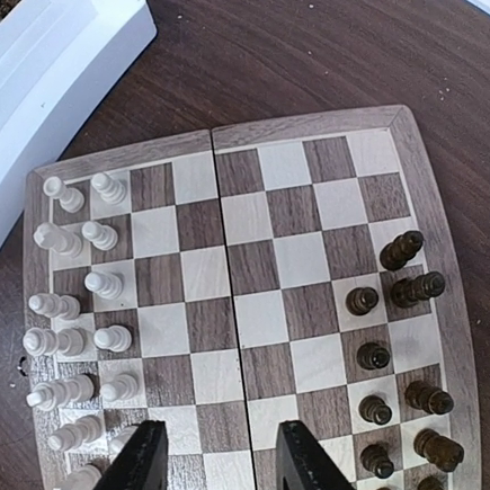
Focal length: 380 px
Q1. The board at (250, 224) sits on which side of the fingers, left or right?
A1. Right

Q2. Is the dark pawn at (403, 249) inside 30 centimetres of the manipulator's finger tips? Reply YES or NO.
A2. YES

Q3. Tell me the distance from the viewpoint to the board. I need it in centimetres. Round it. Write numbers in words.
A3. Twenty-three centimetres

